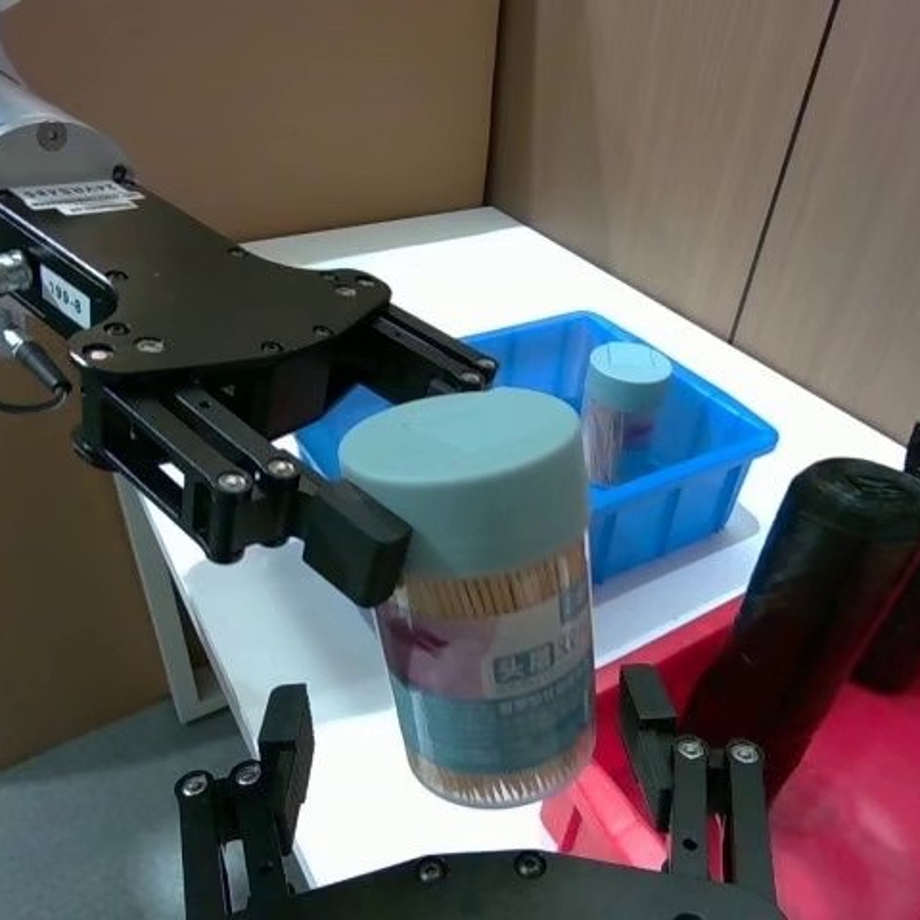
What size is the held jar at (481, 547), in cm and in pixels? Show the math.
Actual size ≈ 9.0 cm
Edges: (451, 395), (532, 801)
Apparent size = √((532 - 451)² + (801 - 395)²) = 414 px
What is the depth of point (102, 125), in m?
0.668
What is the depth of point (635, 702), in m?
0.164
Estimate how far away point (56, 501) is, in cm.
80.2
